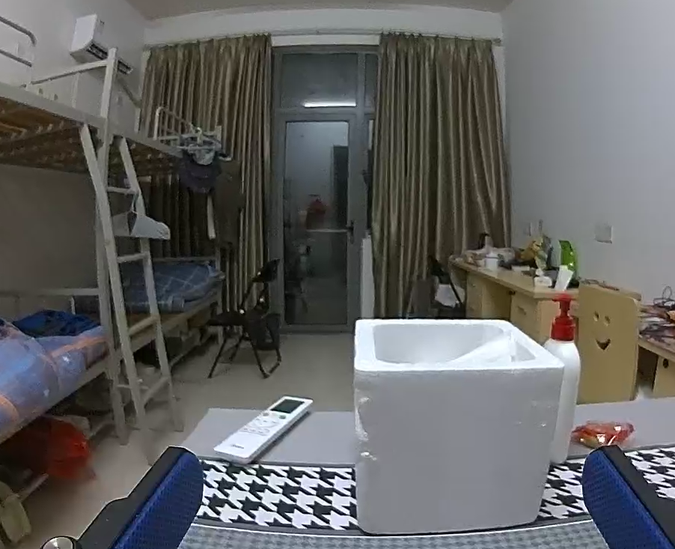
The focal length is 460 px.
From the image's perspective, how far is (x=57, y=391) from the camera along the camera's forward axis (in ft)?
4.409

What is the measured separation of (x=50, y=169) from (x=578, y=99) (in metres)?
3.494

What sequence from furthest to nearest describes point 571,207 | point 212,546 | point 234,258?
point 234,258, point 571,207, point 212,546

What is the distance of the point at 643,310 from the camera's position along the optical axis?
56.16 inches

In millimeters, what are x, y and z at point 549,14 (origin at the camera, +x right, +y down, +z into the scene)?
(1484, -1968, 2752)

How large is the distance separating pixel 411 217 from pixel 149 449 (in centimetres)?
286.7

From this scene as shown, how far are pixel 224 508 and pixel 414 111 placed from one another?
3.906 meters

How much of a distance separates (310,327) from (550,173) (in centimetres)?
251.0

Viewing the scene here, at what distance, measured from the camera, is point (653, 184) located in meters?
1.745

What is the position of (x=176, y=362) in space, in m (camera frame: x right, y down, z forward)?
(-1.209, 0.630, 3.237)

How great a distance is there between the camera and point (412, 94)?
3.844m

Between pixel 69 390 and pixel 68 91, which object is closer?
pixel 69 390

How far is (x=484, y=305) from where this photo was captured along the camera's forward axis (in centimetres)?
279.7

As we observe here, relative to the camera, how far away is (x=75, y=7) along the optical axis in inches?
105.24

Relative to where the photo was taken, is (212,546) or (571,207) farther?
(571,207)

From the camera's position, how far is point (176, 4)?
143.63 inches

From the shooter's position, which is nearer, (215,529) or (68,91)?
(215,529)

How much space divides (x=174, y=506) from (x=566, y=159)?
10.262ft

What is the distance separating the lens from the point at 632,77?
6.038 feet

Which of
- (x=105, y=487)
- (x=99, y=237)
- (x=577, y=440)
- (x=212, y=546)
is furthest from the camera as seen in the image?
(x=99, y=237)

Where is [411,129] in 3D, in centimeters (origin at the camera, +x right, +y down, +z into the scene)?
(62.6, -128.0, 386.7)

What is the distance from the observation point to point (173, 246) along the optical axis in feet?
13.167

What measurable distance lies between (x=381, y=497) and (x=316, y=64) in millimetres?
4290
